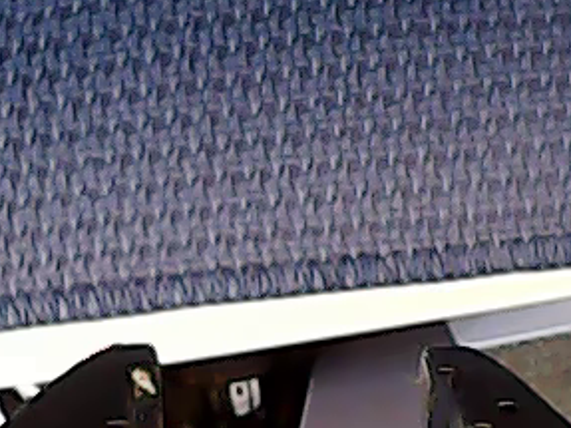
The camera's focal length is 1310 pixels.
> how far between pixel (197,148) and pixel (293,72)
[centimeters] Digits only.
2.7
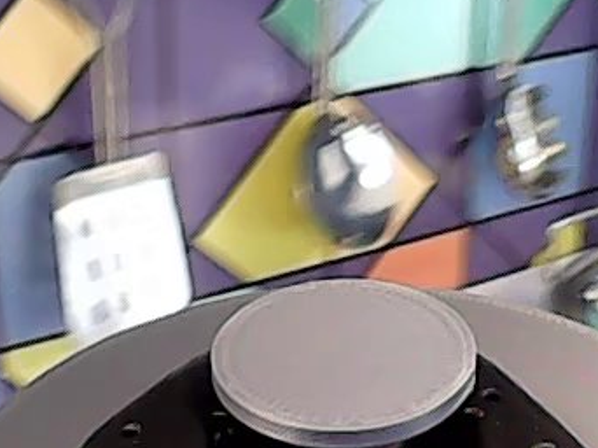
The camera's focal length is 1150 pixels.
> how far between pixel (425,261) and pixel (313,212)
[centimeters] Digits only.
6.5
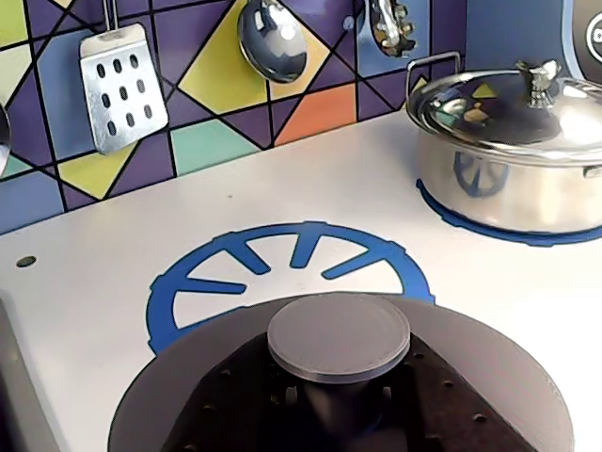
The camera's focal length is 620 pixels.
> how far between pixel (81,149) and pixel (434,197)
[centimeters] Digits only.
15.9
